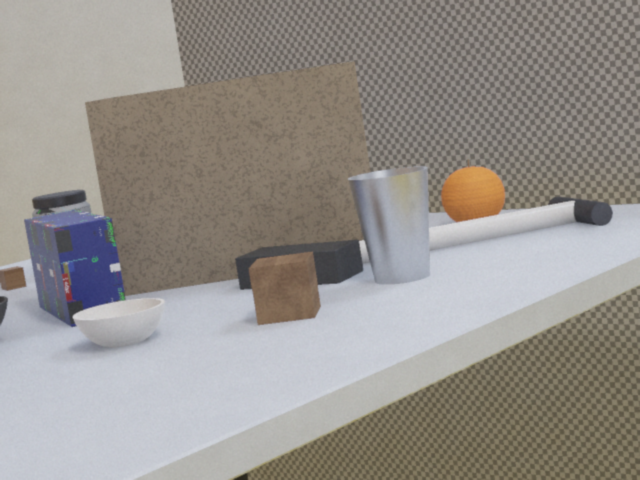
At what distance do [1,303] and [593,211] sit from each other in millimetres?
647

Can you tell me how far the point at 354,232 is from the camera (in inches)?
57.59

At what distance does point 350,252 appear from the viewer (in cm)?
136.3

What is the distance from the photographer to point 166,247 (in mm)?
1458

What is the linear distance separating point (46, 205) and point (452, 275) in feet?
2.085

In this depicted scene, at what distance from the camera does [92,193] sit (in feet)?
16.018

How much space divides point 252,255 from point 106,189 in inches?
7.55

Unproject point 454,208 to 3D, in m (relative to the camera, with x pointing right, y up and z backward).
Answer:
(0.163, 0.038, -1.580)

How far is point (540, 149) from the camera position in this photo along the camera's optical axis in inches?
70.01

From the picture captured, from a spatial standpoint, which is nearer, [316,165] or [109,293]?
[109,293]

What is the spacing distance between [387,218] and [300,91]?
9.49 inches

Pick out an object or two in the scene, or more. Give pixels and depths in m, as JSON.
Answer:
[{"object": "cube", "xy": [285, 288], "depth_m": 1.172}, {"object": "block", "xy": [12, 278], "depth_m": 1.650}]

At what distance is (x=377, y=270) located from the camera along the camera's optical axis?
129.2cm

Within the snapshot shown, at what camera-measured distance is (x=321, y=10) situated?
1.981 meters

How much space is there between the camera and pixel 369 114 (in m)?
1.961

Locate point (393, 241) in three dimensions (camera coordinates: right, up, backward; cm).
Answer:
(7.2, -0.1, -127.2)

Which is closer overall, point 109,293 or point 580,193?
point 109,293

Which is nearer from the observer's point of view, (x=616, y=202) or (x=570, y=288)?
(x=570, y=288)
